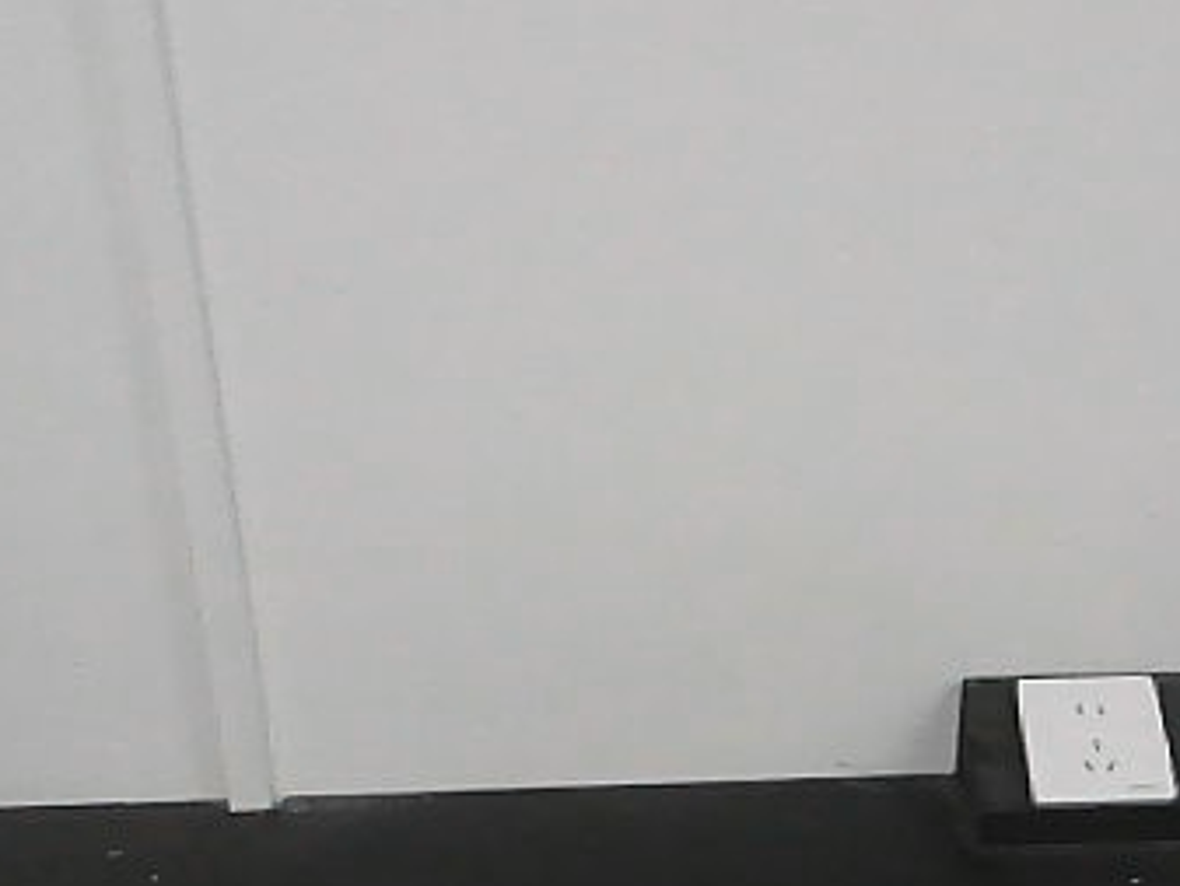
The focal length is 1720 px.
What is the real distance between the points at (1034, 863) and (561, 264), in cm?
42.9
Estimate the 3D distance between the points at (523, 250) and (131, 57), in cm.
21.6
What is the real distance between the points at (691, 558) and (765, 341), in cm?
13.6
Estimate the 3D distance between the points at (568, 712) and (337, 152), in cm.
34.7
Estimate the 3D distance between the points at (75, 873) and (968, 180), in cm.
64.2
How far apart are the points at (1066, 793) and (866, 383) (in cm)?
26.3
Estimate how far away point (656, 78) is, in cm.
90.4
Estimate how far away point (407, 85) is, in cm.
90.0
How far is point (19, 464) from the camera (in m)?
0.976
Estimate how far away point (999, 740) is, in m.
1.026
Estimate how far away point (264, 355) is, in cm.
95.3
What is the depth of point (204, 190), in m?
0.918
